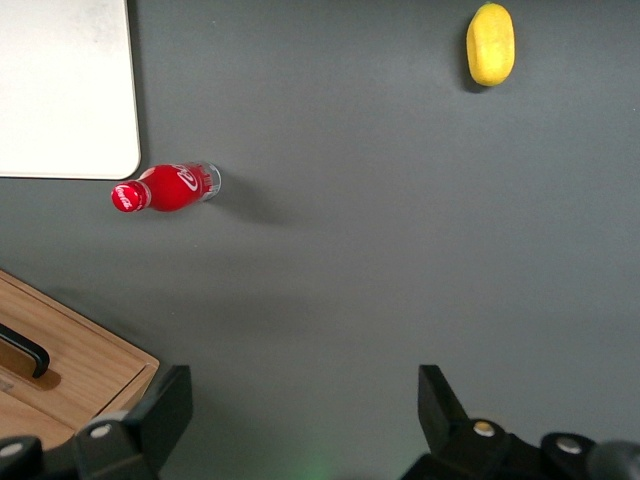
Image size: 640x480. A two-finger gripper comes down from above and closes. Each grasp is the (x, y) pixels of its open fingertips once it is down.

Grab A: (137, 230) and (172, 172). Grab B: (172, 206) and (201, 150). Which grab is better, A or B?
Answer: A

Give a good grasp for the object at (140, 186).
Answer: [[143, 166], [159, 216]]

